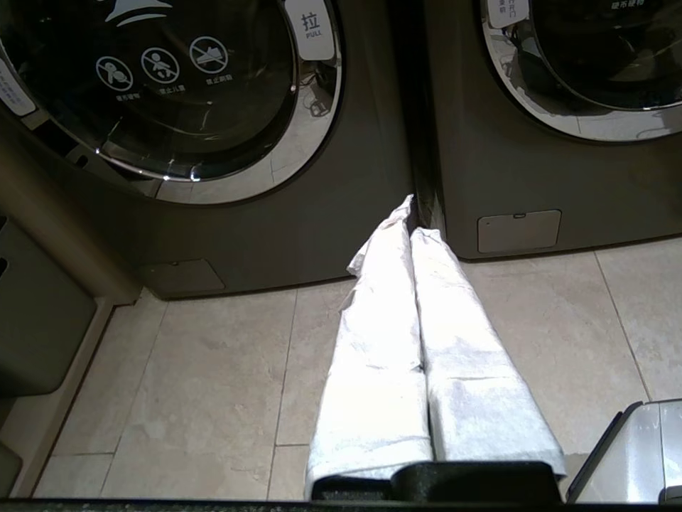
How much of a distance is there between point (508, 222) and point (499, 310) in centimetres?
18.6

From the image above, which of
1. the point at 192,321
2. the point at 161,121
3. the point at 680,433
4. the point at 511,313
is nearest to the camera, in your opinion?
the point at 680,433

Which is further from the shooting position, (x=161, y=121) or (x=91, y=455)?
(x=91, y=455)

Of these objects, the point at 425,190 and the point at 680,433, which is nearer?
the point at 680,433

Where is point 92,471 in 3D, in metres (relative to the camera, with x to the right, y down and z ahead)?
(-0.507, 0.441, 0.960)

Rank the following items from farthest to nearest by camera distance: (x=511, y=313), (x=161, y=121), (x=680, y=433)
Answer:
(x=511, y=313) > (x=161, y=121) > (x=680, y=433)

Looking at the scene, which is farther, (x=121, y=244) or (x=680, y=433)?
(x=121, y=244)

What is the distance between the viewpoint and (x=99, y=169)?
2.756 ft

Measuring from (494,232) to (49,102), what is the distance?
83.7cm

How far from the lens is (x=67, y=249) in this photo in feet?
3.385

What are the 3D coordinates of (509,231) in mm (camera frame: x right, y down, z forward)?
(358, -52, 950)

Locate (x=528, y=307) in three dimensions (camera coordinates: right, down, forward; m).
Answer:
(0.395, 0.107, 0.937)

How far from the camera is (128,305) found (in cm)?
121.5

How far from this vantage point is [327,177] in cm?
86.5

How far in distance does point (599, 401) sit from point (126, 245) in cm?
98.9

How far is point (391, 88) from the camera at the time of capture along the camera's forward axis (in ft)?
2.477

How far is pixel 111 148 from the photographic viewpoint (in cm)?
81.7

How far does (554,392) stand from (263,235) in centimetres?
64.4

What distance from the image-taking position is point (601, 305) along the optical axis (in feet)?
2.954

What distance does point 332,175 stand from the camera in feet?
2.831

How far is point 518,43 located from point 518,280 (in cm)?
51.3

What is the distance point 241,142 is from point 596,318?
75.9 cm

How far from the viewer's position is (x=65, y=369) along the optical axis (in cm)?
108.2
